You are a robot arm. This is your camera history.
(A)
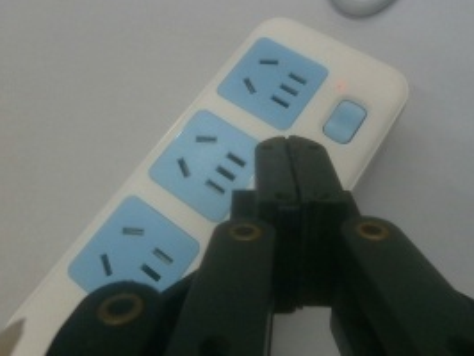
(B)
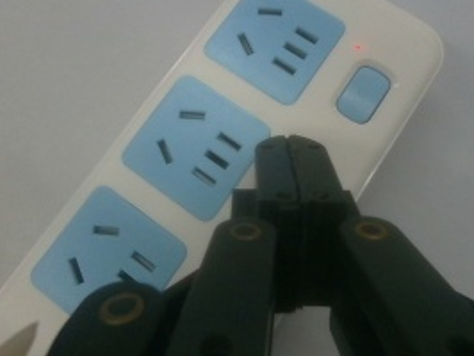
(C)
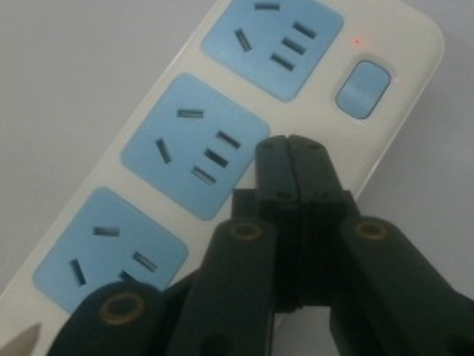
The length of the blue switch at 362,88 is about 0.018 meters.
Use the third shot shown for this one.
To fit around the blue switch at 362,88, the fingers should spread 0.011 meters.
